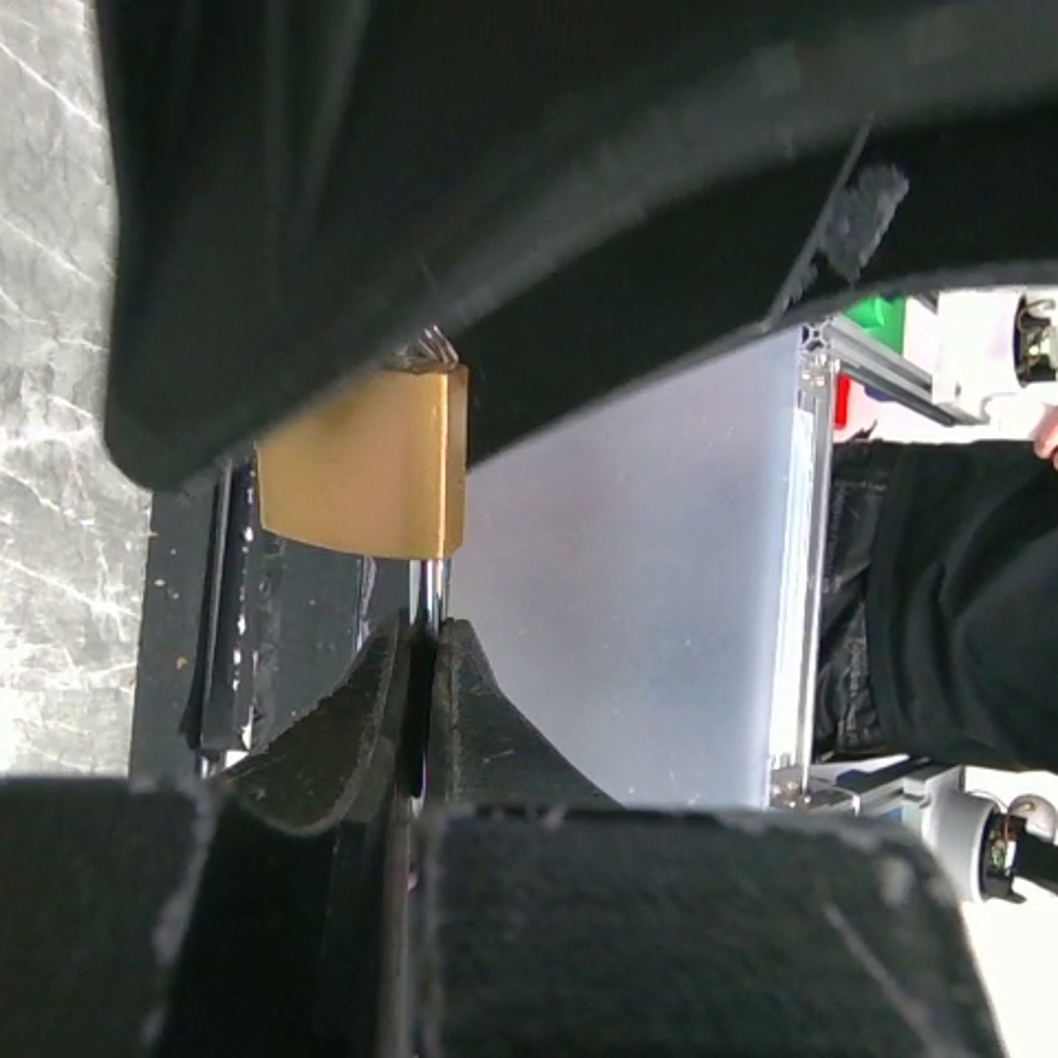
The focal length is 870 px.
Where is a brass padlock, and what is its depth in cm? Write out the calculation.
Location: (362, 474)
Edges: (256, 460), (466, 460)
Apparent span = 466 - 256 = 210 px
True span ≈ 3.0 cm
Depth = focal length * true span / apparent span = 870 * 3.0 / 210 = 12.4 cm
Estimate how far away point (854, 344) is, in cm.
74.0
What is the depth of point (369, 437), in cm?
11.2
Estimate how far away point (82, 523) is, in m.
0.315
